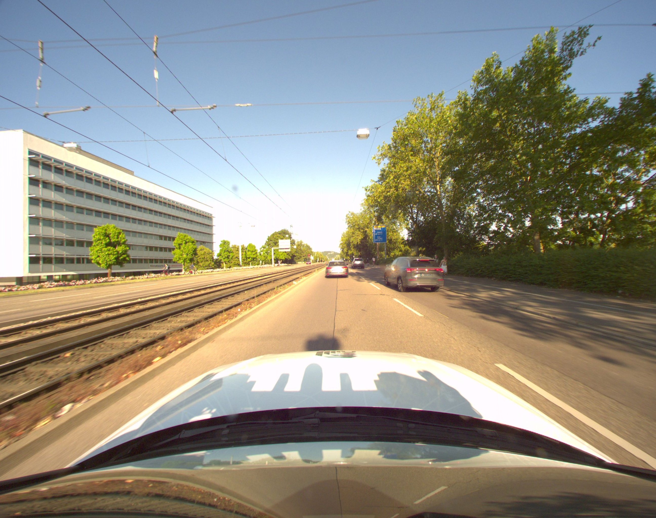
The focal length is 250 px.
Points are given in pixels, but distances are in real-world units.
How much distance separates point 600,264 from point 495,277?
5.88 m

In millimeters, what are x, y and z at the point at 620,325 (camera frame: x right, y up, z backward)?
(6159, -1435, -5246)

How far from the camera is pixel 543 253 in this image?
42.8ft

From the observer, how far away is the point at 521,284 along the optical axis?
474 inches

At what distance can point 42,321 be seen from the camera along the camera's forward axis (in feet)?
22.4

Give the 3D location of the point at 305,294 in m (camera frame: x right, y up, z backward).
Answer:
(-1.16, -1.58, -10.65)

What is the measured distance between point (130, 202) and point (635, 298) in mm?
83718

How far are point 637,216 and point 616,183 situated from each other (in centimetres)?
438

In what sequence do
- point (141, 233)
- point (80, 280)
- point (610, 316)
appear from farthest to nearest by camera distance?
point (141, 233)
point (80, 280)
point (610, 316)

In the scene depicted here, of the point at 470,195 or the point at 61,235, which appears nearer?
the point at 470,195

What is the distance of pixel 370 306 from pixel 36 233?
64.4 metres

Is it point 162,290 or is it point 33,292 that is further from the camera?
point 33,292

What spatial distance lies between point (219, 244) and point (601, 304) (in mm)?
57014

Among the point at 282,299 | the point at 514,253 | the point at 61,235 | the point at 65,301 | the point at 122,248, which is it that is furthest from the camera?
the point at 61,235

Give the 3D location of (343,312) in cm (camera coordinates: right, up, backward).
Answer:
(30, -155, -702)

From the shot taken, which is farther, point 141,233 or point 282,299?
point 141,233

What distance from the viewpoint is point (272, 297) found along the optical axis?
9.22 m

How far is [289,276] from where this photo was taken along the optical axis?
24.9 metres

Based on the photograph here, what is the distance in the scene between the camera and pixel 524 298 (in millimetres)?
8574

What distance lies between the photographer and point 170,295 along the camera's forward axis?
12.1 metres

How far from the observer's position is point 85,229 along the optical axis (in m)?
51.6

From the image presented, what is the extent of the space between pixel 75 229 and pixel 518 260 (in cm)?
7220

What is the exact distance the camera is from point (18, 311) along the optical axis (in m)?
9.57
